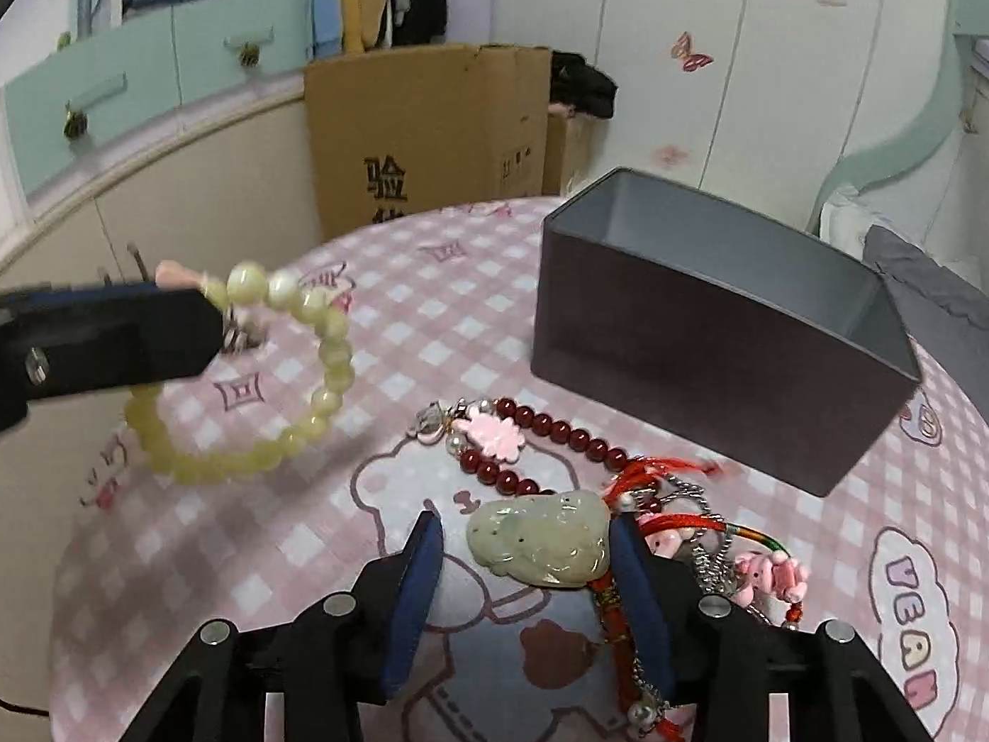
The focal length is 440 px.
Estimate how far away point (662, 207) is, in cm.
19.0
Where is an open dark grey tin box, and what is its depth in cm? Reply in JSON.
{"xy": [724, 328], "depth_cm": 12.5}
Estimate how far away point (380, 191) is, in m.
0.78
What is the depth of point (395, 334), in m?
0.19
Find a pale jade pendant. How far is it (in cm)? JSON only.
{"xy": [544, 538], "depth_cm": 12.3}
